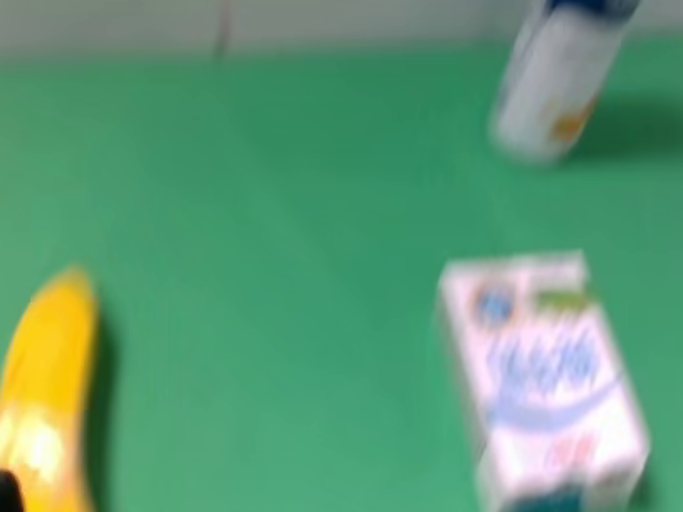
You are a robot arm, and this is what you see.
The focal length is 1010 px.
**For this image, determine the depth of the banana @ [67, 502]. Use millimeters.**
~355mm

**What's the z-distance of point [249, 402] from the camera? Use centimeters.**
~41.6cm

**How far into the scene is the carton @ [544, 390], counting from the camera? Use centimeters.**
~38.9cm

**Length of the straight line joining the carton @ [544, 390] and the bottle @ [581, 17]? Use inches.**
~6.6in

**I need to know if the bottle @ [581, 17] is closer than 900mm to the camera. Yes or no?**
yes

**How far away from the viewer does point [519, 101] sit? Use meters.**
~0.490m

